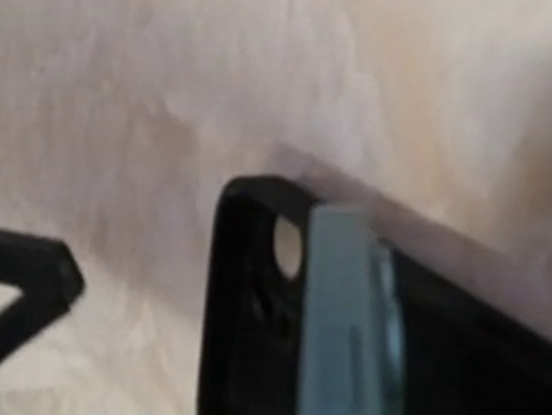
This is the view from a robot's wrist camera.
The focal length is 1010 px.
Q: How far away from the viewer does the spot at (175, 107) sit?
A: around 28.2 centimeters
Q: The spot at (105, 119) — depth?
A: around 33.0 centimeters
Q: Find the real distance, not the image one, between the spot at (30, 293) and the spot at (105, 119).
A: around 10.3 centimeters
